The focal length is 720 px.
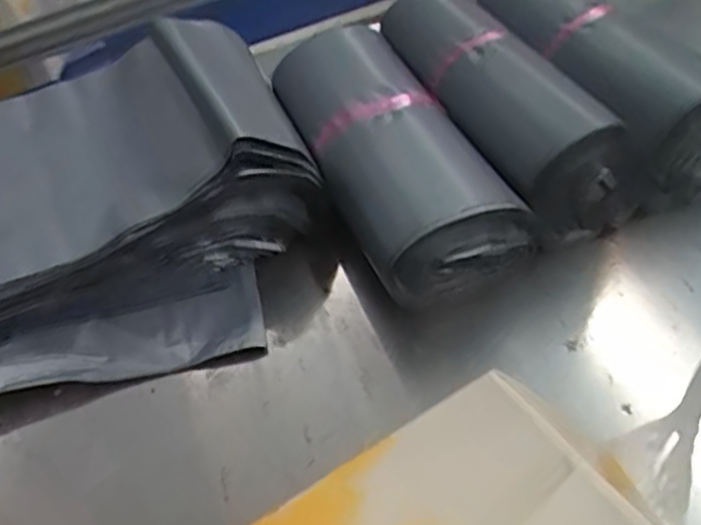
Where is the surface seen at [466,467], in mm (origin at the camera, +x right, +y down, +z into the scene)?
(36, 64, 226)

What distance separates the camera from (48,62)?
103.5cm

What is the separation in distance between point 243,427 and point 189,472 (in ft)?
0.138

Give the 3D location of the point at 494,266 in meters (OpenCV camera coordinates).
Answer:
(0.092, 0.003, 0.460)

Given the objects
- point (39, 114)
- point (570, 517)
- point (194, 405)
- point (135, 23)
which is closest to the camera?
point (570, 517)

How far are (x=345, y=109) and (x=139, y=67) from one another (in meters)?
0.182

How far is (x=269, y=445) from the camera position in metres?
0.390

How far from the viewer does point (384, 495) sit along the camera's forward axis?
22.2cm

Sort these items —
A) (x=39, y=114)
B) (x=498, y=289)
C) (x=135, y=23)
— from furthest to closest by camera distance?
(x=135, y=23) → (x=39, y=114) → (x=498, y=289)

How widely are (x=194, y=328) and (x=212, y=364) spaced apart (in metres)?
0.032

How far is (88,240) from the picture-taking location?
45.3cm

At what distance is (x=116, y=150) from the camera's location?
51.8 cm

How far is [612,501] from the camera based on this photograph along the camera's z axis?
21.7 cm

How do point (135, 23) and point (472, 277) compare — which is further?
point (135, 23)

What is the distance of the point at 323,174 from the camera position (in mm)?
489

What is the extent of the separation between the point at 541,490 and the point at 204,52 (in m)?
0.466

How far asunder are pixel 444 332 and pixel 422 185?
9.6cm

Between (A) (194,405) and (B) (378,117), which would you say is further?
(B) (378,117)

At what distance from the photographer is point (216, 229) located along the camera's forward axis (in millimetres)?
476

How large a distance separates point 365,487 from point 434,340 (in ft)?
0.726

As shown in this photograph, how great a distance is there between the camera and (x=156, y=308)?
0.466 m

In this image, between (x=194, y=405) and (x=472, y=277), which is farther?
(x=472, y=277)

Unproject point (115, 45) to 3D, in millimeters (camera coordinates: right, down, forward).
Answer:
(-337, -311, 1033)
